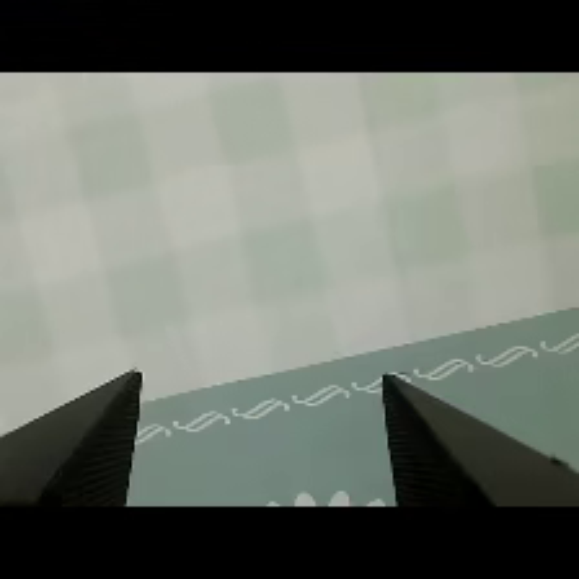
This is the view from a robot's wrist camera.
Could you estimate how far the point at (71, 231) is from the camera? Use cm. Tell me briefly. From where the picture was taken, the point at (71, 231) is about 33.9 centimeters away.
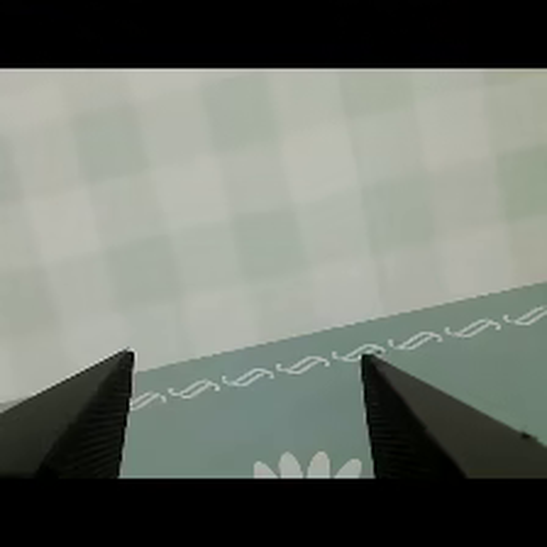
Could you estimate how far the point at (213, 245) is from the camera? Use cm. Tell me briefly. From where the picture was taken, the point at (213, 245) is about 35.0 centimeters away.
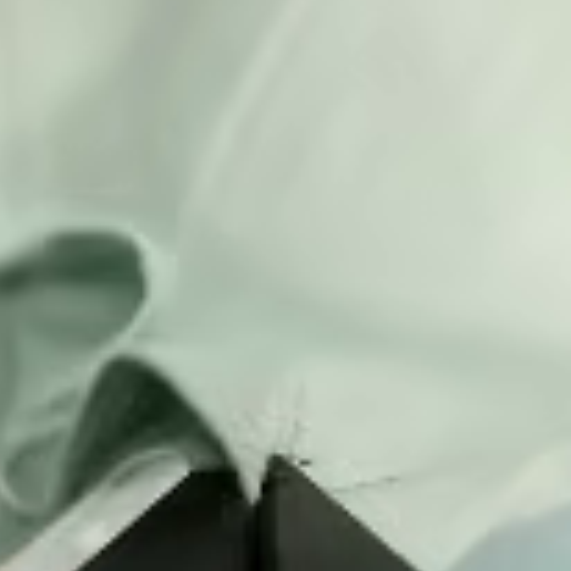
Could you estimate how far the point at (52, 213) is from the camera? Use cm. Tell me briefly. From where the picture was taken, the point at (52, 213) is about 21.4 centimeters away.
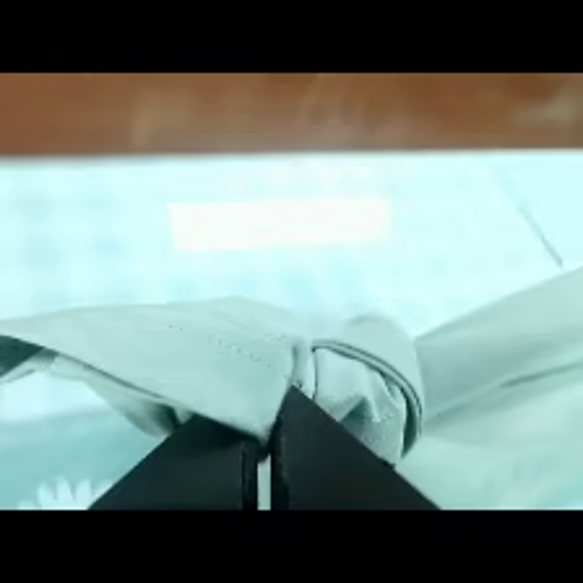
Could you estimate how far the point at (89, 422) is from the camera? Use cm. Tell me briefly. From where the picture was taken, the point at (89, 422) is about 62.1 centimeters away.
